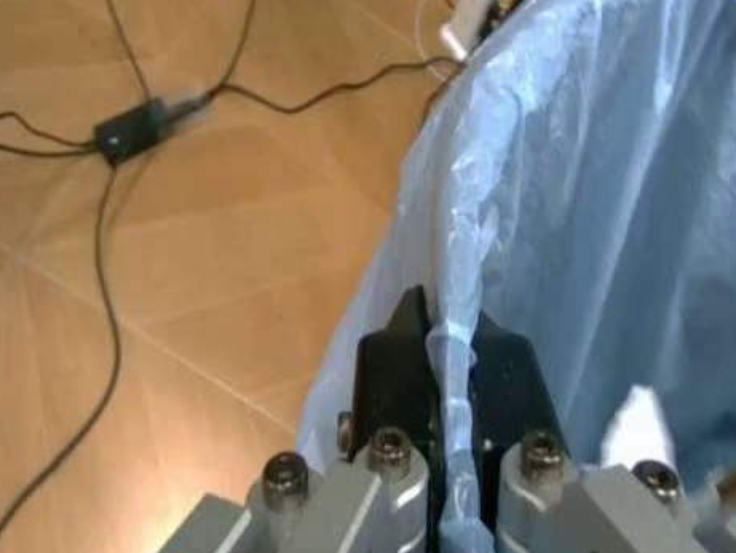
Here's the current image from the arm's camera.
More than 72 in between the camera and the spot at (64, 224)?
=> No.
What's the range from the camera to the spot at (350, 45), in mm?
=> Roughly 1202 mm.
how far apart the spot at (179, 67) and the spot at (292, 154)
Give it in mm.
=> Roughly 250 mm.
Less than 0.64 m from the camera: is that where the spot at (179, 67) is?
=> No.
